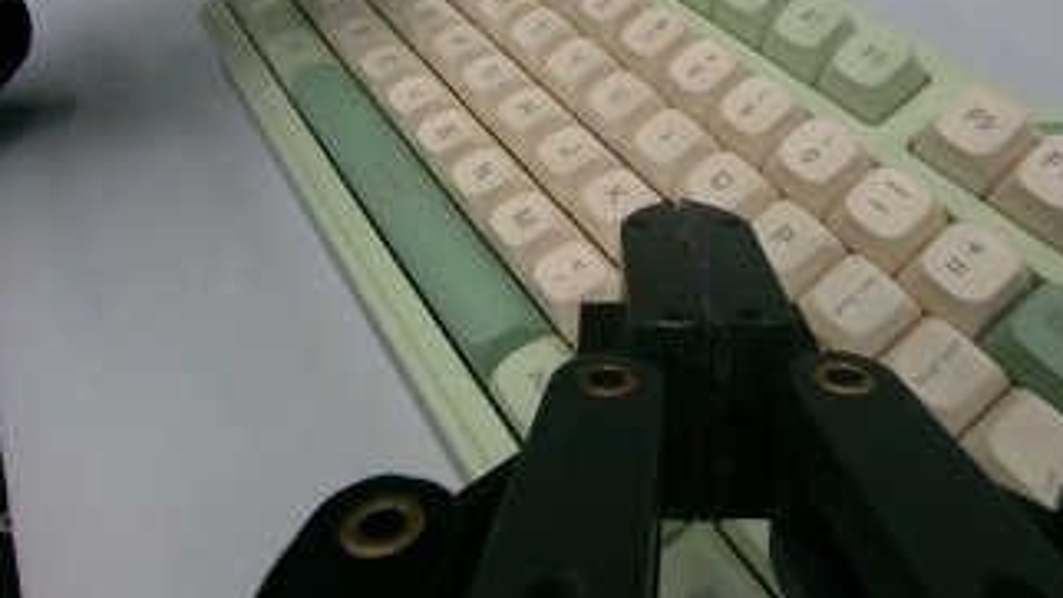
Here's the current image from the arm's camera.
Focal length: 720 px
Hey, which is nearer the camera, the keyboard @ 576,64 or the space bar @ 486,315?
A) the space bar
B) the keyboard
A

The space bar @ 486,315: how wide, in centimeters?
1.7 centimeters

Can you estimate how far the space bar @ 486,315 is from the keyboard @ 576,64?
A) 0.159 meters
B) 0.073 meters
B

